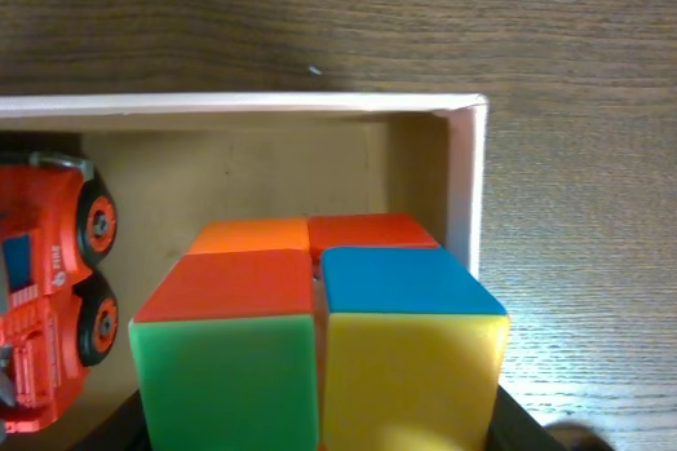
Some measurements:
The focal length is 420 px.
hey, quick one: which side does the red toy truck need to scoot toward to be centred horizontally in the picture?
right
Which side of the image should the small black wheel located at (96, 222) move toward to become horizontally centred?
right
